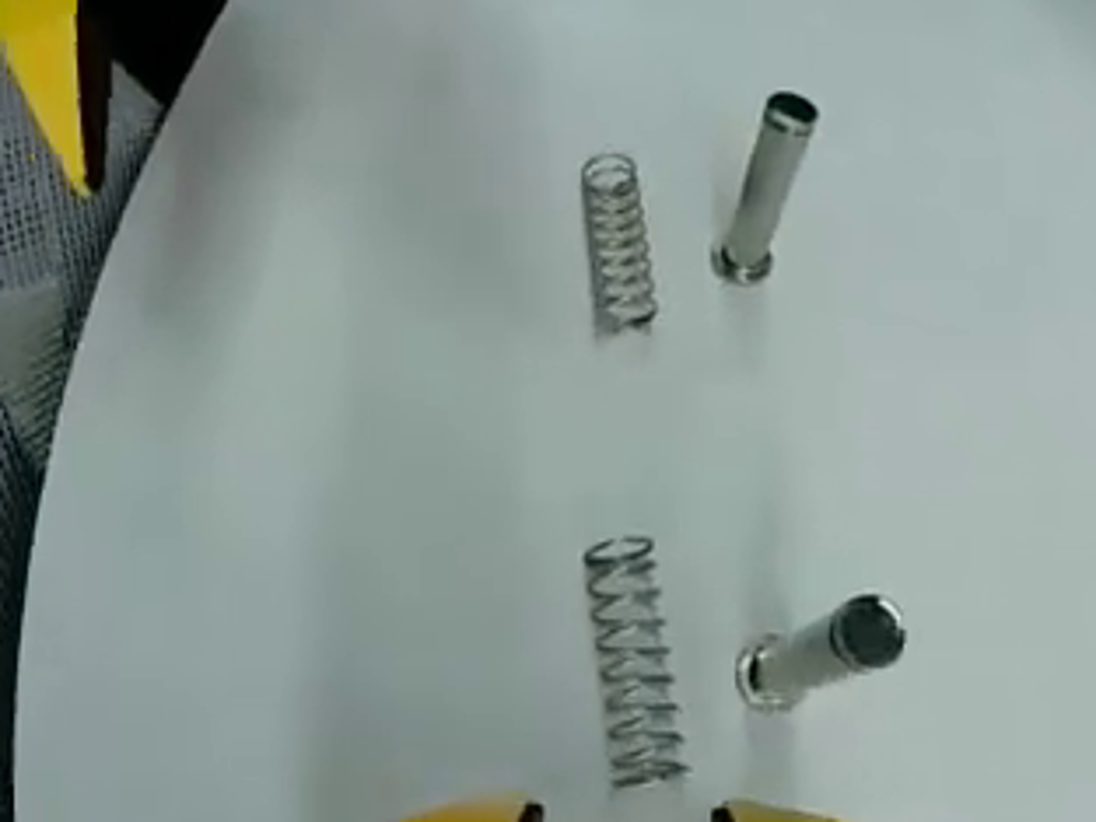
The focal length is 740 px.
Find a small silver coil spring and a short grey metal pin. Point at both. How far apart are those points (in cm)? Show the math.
Small silver coil spring: pixel (642, 711), depth ≈ 14.9 cm
Short grey metal pin: pixel (789, 117), depth ≈ 14.6 cm
Difference across the image ≈ 13.5 cm
Depth difference = 14.9 − 14.6 = 0.3 cm
Distance = √(difference across the image² + depth difference²) = √(13.5² + 0.3²) = 13.5 cm
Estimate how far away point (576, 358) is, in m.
0.181
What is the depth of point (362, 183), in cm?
20.2
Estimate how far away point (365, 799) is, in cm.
13.8
